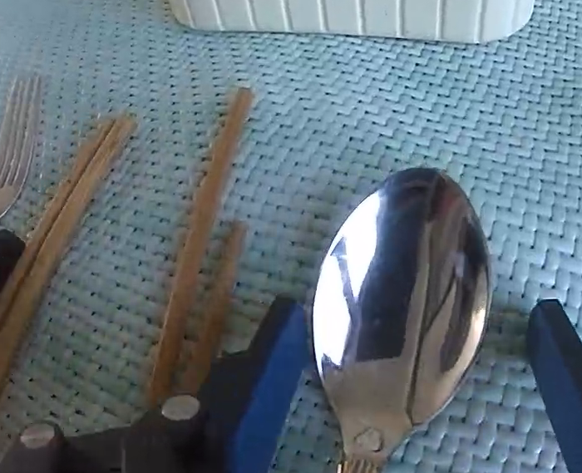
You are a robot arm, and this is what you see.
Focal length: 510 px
Prompt: What distance separates point column 456, row 404 from the camera? Round it.
Response: I'd estimate 11cm.

Prompt: What distance separates point column 105, row 60 from the camera? Round it.
Response: I'd estimate 21cm.

Prompt: What distance separates point column 444, row 376 from the camera? Round it.
Response: I'd estimate 10cm.

Prompt: What distance separates point column 505, row 79 from the camera? Round it.
Response: I'd estimate 16cm.

Prompt: What distance separates point column 82, row 120 from the camera? Round it.
Response: I'd estimate 19cm.

